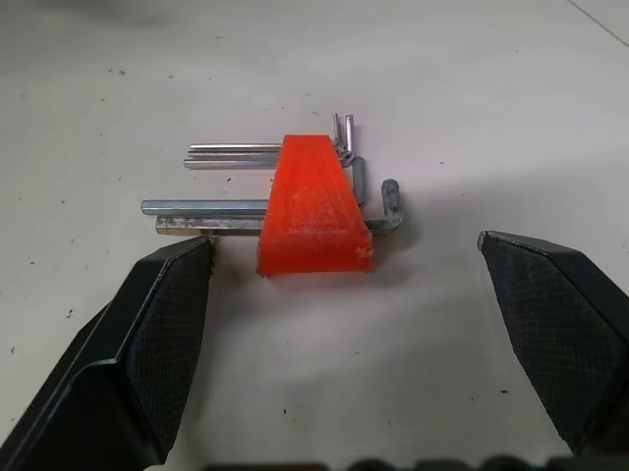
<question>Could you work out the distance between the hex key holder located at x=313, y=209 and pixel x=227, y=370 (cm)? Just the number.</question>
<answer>4.3</answer>
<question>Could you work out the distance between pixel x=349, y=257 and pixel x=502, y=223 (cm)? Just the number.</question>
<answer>5.0</answer>
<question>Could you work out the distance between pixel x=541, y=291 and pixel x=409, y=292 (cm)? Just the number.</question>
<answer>3.0</answer>
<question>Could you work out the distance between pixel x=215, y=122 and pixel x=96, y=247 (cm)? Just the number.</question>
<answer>5.5</answer>
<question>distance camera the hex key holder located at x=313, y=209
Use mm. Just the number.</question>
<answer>97</answer>
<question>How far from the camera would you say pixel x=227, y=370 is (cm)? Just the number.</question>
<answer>8.6</answer>
